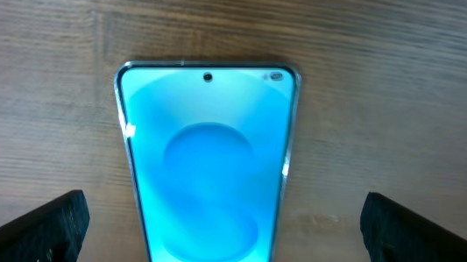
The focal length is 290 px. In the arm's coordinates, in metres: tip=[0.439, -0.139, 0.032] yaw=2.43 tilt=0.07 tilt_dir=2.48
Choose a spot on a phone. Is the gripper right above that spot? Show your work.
Phone: at (208, 112)
Spot straight below the gripper: (221, 146)
Gap right in the picture ≈ -0.006 m
Gap up in the picture ≈ 0.017 m
Picture right, in the arm's axes = (cos(yaw), sin(yaw)) = (cos(2.43), sin(2.43)) = (-0.757, 0.653)
Picture up, in the arm's axes = (-sin(yaw), cos(yaw)) = (-0.653, -0.757)
Move = gap right × picture right + gap up × picture up = -0.006 × (-0.757, 0.653) + 0.017 × (-0.653, -0.757) = (-0.007, -0.017) m
Target = tip + move = (0.439, -0.139) + (-0.007, -0.017) = (0.432, -0.156) m
Length of the move = √((-0.007)² + (-0.017)²) = 0.018 m
Lined up (within 0.02 m)? 0.018 < 0.02, so yes
